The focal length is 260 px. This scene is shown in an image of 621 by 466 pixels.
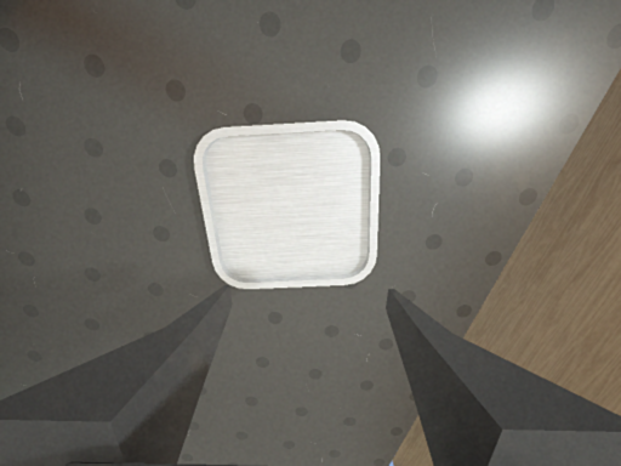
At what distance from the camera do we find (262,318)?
0.25 meters

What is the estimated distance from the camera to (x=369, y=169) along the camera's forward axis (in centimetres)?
20.4

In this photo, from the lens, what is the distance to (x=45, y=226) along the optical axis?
8.81 inches

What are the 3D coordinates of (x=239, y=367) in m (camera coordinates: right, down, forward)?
(-0.074, 0.140, 0.273)

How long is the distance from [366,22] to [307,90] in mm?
57

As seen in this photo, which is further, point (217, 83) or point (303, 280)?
point (303, 280)

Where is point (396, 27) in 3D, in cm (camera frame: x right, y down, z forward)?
(5.8, -13.8, 17.6)

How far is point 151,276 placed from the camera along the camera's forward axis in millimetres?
239

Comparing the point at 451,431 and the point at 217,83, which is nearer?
the point at 451,431

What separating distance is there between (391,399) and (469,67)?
0.32 metres

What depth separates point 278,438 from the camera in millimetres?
309

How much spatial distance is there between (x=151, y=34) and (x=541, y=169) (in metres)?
0.30

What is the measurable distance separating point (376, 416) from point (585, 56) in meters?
0.37

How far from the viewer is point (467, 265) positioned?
0.766 ft

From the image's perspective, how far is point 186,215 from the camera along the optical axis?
0.22 meters

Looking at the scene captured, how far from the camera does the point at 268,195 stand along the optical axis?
0.21 meters

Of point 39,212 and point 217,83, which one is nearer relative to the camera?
point 217,83

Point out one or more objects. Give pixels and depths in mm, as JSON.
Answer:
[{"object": "tray", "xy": [290, 203], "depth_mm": 213}]
